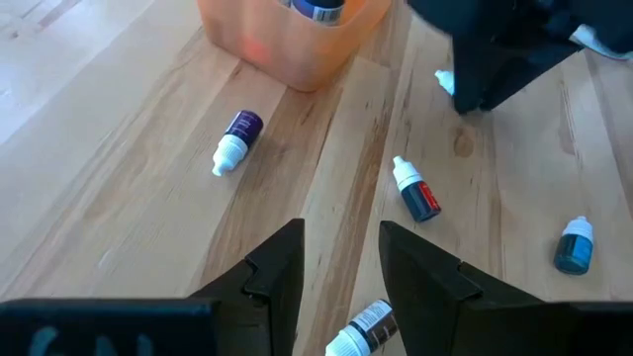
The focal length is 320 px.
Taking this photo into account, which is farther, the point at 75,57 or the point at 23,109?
the point at 75,57

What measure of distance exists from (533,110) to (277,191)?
0.892 feet

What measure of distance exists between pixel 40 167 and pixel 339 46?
0.207m

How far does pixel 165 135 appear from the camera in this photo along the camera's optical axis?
8.36 inches

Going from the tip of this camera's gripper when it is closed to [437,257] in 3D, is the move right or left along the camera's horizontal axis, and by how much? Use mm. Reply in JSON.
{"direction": "right", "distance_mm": 19}

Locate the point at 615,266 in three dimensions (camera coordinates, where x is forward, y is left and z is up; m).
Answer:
(0.240, -0.225, -0.065)

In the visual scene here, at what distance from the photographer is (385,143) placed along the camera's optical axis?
25.0 centimetres

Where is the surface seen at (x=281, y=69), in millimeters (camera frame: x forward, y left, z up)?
(245, 28, 85)

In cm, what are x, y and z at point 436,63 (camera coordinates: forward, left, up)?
(31.5, -11.7, 11.6)

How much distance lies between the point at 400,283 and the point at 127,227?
0.521ft

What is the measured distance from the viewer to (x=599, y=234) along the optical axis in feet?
0.827

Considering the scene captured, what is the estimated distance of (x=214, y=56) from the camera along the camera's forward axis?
256 millimetres

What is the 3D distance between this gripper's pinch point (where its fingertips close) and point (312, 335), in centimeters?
9.1

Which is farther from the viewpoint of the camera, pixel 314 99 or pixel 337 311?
pixel 314 99

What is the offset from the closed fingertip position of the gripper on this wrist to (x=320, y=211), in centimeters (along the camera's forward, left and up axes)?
(10.1, 0.9, -0.1)

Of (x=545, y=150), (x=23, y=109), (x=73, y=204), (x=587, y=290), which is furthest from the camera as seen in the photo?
(x=545, y=150)

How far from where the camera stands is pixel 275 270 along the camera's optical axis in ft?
0.226

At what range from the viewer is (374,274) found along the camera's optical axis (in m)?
0.197

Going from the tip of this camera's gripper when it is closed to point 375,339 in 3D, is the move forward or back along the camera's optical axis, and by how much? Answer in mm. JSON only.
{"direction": "forward", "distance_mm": 55}

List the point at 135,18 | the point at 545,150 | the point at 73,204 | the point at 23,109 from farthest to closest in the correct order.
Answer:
the point at 545,150 → the point at 135,18 → the point at 23,109 → the point at 73,204

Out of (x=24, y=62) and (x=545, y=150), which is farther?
(x=545, y=150)

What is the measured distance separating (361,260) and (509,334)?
6.07 inches

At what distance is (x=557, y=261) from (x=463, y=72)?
0.512 ft

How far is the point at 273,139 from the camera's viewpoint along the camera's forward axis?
0.229 meters

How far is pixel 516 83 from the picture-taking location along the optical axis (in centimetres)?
26.4

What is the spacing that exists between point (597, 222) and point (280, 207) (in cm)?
25.8

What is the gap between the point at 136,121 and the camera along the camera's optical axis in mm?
213
